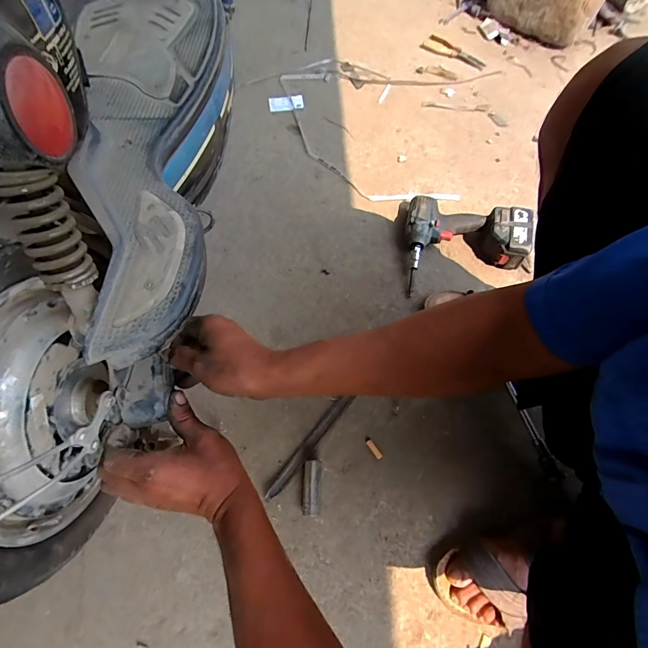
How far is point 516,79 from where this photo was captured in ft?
2.99

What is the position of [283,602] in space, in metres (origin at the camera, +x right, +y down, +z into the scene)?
(-0.030, 0.207, 0.265)

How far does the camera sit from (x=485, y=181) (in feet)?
2.71

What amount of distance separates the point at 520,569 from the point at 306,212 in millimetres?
724

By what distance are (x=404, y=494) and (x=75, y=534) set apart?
43.6cm

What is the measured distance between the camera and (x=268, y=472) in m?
0.57

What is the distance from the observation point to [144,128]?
43.3 cm

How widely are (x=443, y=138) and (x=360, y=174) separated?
228 mm

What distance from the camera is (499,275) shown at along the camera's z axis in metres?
0.73

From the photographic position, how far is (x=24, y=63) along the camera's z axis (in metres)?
0.24

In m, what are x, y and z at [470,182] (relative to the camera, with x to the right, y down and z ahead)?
(0.335, -0.324, 0.825)

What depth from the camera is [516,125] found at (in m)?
0.87

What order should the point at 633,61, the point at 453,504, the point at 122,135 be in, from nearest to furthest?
1. the point at 633,61
2. the point at 122,135
3. the point at 453,504

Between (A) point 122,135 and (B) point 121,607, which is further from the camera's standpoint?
(B) point 121,607

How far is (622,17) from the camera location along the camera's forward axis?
35.38 inches

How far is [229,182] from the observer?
2.705 feet

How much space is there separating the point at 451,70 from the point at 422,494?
3.271 feet

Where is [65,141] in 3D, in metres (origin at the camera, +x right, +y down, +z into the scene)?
(-0.200, -0.141, 0.281)

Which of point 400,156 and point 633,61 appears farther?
point 400,156

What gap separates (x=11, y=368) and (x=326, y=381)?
269mm

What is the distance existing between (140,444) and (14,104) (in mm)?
305

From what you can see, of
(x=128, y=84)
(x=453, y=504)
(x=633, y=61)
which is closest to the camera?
(x=633, y=61)

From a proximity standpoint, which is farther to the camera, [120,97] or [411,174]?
[411,174]
